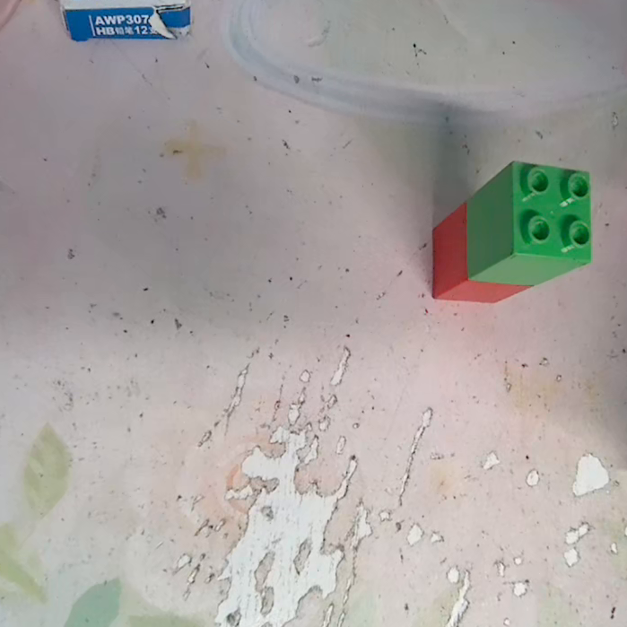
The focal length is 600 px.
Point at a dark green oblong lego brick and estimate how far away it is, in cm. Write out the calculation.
Position in the image: (532, 229)
Edge pixels: (467, 223), (592, 223)
Size in the image = 592 - 467 = 125 px
Actual size ≈ 4.7 cm
Depth = focal length × actual size / size in the image = 600 × 4.7 / 125 = 22.6 cm
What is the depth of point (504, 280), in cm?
24.4
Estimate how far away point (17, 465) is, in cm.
22.6
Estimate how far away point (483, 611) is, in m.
0.275
